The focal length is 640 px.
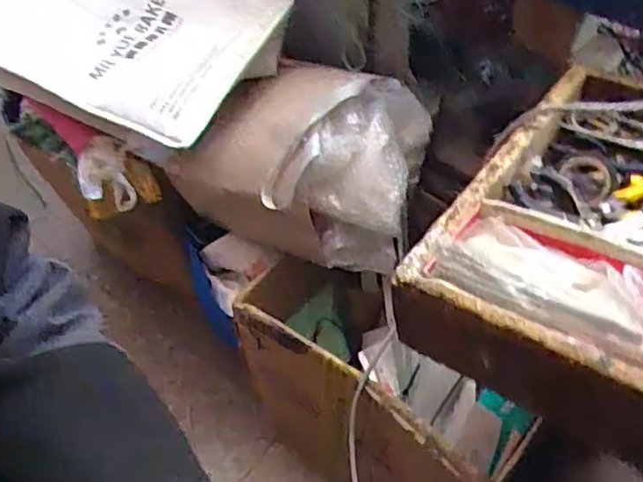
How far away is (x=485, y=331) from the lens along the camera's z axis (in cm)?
53.8

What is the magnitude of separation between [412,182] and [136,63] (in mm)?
471

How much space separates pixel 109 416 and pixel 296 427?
2.327 ft

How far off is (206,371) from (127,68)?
62.4 centimetres

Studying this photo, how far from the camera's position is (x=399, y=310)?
0.60 metres

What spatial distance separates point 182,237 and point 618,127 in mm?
696

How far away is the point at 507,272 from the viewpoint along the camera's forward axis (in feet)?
1.82

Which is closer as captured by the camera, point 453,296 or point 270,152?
point 453,296

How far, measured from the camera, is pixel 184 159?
0.99 m

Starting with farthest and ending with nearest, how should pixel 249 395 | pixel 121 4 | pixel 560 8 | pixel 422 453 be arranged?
pixel 249 395, pixel 121 4, pixel 422 453, pixel 560 8

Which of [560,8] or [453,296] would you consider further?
[560,8]

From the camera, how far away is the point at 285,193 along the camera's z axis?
3.006 feet

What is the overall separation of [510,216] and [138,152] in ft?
2.10

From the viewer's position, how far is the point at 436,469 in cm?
96.0

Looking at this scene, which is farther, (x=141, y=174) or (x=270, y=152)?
(x=141, y=174)

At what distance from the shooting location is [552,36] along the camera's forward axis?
3.092 feet

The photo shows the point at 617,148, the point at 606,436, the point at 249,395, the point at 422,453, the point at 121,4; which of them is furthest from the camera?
the point at 249,395

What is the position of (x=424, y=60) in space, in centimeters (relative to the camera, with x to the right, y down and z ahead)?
(17.2, -30.2, 106.4)

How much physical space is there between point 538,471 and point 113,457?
74.4 cm

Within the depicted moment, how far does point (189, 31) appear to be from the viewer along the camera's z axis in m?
1.06

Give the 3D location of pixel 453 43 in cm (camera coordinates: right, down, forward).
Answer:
(21.0, -31.6, 101.1)

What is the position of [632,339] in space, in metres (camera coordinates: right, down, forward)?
(0.250, 0.080, 0.503)

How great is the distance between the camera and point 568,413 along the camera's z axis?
54.5cm
